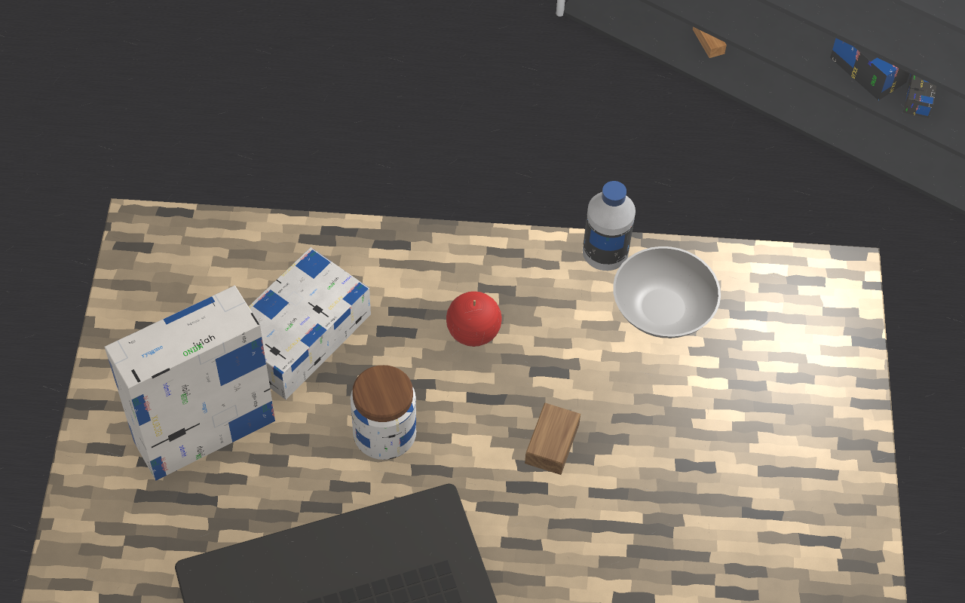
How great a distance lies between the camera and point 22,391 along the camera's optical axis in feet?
9.19

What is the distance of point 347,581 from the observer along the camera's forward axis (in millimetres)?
1970

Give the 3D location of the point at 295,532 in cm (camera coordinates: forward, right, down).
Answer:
(200.2, -21.8, 27.0)

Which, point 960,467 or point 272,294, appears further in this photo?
point 960,467

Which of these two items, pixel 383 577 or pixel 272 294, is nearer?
pixel 383 577

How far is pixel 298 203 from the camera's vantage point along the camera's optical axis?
302.0 cm

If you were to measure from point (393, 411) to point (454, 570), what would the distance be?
0.645 feet

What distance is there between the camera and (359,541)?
199.7 cm

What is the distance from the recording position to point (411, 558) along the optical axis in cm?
198.7

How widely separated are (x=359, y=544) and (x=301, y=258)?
380 mm

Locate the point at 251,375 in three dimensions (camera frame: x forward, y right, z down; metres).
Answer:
(1.981, -0.267, 0.086)

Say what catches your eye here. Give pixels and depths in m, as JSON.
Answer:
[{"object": "bottle", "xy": [608, 228], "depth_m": 2.148}, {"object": "box", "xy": [193, 381], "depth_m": 1.923}]

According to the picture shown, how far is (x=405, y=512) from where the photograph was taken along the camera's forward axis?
201.9 cm

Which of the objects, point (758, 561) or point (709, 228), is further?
point (709, 228)

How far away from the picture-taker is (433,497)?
2031 mm

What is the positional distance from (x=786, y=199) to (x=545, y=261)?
94.7 centimetres

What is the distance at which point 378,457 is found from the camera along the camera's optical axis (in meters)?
2.06

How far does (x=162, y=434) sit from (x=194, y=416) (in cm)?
4.1
